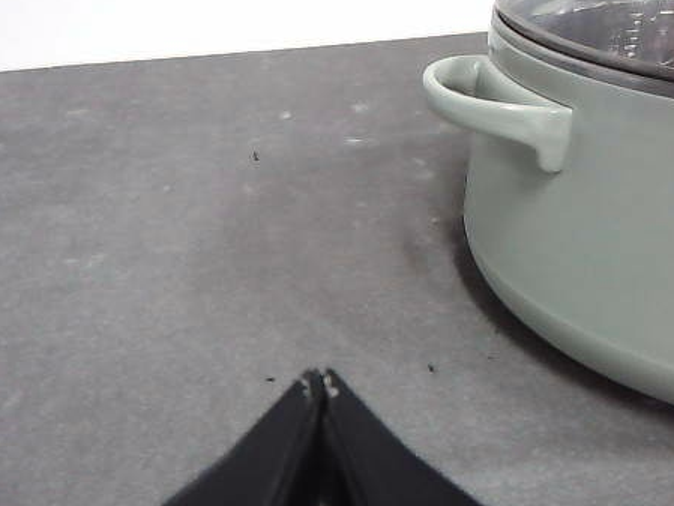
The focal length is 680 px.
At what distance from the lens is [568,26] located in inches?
13.67

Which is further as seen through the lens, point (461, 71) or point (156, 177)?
point (156, 177)

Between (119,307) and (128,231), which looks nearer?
(119,307)

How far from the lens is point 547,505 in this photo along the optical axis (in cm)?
25.2

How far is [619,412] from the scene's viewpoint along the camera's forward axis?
288mm

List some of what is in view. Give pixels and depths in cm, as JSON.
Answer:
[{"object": "pot", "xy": [638, 222], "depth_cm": 24.1}]

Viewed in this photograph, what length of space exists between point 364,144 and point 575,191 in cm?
28.2

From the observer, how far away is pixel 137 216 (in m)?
0.445

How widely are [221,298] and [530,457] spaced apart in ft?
0.583

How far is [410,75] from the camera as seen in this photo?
65.2cm

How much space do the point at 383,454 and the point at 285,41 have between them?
71.5cm

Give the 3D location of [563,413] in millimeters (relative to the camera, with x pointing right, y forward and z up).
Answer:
(95, 289, -67)

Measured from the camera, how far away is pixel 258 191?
46.8cm

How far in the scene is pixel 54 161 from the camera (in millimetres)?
524

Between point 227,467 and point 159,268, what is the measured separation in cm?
31.6

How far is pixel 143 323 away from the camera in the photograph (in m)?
0.350

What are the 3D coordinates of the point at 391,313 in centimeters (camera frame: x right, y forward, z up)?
(2.8, 35.0, -3.1)

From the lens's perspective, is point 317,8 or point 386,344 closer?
point 386,344
